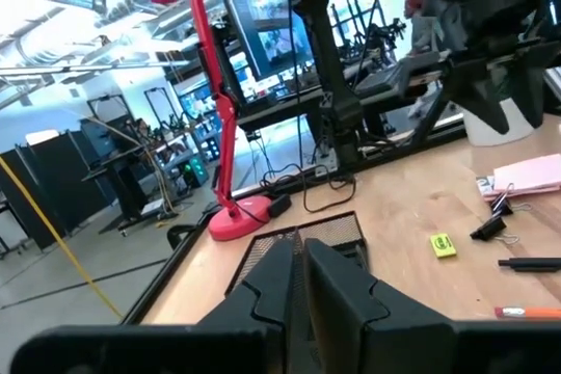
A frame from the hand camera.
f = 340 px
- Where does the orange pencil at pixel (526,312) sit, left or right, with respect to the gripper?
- Right
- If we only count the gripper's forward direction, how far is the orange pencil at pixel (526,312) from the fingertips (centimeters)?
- 12.3 cm
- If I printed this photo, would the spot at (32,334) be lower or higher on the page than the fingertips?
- Lower
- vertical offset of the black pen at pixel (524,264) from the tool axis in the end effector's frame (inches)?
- Down 4.5 in
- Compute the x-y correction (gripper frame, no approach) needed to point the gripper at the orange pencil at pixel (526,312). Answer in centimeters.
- Right 20.1 cm, then down 12.7 cm
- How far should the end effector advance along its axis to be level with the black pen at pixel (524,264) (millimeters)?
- 171 mm
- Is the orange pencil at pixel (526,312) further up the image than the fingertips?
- No
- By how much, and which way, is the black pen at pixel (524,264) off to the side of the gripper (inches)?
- Right 9.1 in
